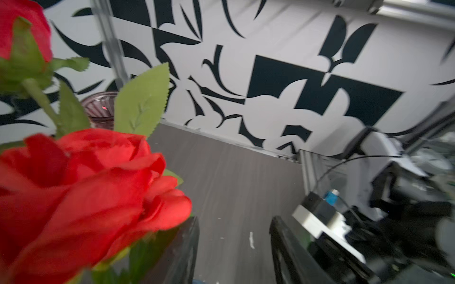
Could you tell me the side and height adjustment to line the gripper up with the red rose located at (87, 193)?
left: 2.0in, up: 1.8in
